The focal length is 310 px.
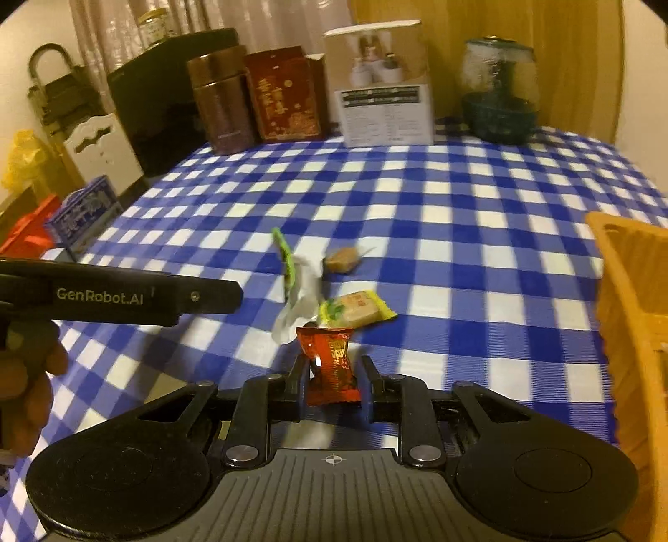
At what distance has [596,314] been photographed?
0.16m

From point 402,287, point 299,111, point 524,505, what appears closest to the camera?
point 524,505

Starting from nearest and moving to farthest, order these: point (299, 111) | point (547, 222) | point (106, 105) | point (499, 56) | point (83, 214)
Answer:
point (547, 222)
point (499, 56)
point (299, 111)
point (83, 214)
point (106, 105)

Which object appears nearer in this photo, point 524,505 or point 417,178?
point 524,505

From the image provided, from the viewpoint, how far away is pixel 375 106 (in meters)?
0.38

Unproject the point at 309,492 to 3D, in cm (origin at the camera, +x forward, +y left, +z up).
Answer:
(4.7, 0.4, -3.6)

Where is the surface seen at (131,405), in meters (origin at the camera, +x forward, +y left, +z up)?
(0.181, 0.145, -0.085)

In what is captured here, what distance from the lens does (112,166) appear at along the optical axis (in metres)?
1.06

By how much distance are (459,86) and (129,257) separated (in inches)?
22.07

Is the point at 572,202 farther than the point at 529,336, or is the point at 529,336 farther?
the point at 572,202

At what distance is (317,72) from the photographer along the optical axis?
403 millimetres

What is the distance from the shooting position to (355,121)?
0.40 meters

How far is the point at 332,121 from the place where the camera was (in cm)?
50.5

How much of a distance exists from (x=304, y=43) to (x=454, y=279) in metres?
1.38

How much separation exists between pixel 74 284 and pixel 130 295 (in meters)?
0.02

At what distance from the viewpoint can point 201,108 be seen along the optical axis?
0.45 meters

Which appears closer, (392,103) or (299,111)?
(392,103)

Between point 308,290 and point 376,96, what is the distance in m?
0.31

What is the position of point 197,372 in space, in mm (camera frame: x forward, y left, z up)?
(198, 94, -58)

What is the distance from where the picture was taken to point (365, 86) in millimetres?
357

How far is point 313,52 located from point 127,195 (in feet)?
3.48

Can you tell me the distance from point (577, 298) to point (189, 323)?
0.996 feet

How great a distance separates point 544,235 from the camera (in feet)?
0.77
